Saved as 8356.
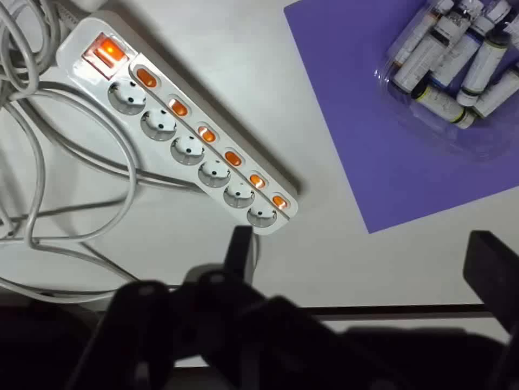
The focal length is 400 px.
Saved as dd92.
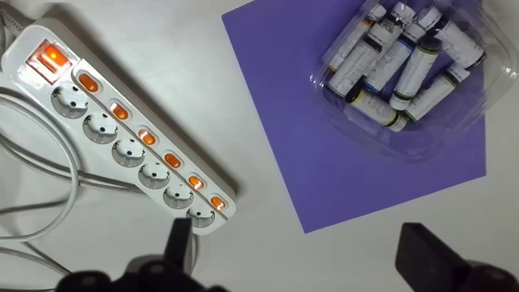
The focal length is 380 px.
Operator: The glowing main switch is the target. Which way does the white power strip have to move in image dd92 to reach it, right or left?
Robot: left
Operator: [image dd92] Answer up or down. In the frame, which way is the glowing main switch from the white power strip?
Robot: up
